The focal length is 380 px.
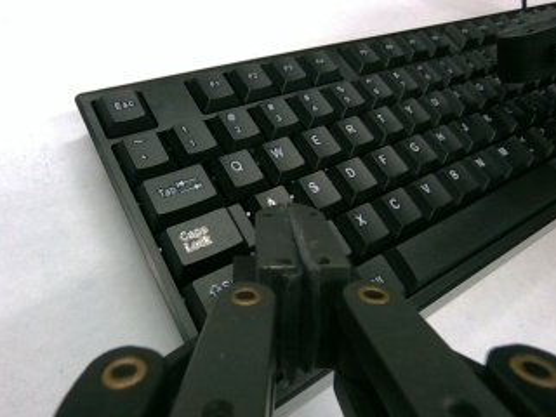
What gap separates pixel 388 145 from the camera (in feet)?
0.566

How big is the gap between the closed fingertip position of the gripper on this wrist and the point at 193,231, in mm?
31

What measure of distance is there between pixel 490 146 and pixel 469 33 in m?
0.092

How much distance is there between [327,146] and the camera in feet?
0.509

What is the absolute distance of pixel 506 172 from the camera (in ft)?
0.598

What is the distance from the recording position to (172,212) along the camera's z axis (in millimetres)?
123

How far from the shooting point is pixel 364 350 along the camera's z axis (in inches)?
2.39

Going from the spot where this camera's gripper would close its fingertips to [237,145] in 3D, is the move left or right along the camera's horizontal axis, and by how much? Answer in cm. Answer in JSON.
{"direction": "left", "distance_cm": 1.9}

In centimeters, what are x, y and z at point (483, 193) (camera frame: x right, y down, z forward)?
(9.2, -0.7, 17.5)

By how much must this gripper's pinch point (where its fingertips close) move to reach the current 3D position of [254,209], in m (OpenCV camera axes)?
(-0.011, -0.007, 0.021)

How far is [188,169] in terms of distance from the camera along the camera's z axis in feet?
0.433

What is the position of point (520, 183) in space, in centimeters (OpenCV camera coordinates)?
(11.2, -1.2, 18.1)

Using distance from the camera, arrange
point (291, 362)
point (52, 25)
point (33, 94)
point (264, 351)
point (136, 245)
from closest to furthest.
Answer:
1. point (264, 351)
2. point (291, 362)
3. point (136, 245)
4. point (33, 94)
5. point (52, 25)

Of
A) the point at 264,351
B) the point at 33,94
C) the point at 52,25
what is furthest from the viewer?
the point at 52,25

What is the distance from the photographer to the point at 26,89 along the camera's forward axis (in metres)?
0.155

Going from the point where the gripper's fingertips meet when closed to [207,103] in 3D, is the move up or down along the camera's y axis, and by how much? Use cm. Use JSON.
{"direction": "up", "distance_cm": 5.0}

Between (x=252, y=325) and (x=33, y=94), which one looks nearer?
(x=252, y=325)

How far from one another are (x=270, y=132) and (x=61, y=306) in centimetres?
9.8

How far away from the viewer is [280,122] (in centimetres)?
15.4

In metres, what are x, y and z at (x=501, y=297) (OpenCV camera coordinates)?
(0.095, 0.038, 0.167)

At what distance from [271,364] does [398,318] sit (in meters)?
0.023

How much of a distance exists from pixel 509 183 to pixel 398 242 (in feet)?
0.245

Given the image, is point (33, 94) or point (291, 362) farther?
point (33, 94)

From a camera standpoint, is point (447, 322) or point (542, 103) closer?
point (447, 322)

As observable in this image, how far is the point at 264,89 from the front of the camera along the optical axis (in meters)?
0.163

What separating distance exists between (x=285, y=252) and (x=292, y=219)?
0.014 metres

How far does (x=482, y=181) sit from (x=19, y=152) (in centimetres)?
19.5
